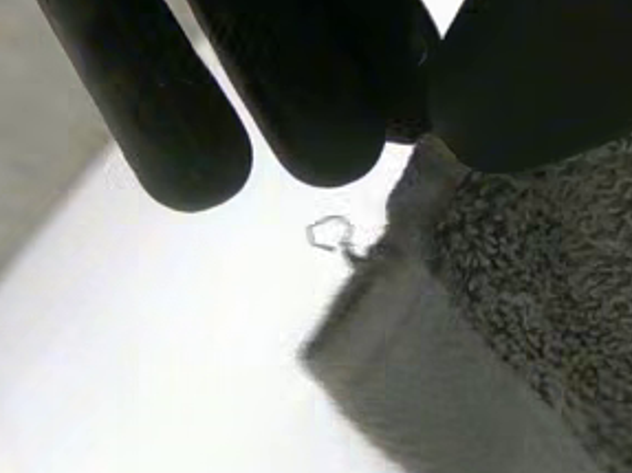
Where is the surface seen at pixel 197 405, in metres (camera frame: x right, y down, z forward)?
(-0.055, 0.080, 0.425)

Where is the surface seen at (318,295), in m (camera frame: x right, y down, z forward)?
(0.002, 0.027, 0.403)

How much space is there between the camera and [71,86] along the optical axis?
2.261 ft

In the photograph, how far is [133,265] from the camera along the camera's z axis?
56.0 cm

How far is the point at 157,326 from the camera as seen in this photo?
496 mm

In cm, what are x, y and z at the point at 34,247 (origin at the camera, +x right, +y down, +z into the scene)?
(-21.7, 0.8, 70.6)

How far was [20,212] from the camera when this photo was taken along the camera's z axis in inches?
27.93

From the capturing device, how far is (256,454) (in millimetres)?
374

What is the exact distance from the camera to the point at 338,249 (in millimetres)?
413

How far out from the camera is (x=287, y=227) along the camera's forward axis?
0.46 meters

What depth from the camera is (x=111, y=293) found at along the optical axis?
561 mm

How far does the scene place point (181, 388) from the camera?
1.453 ft
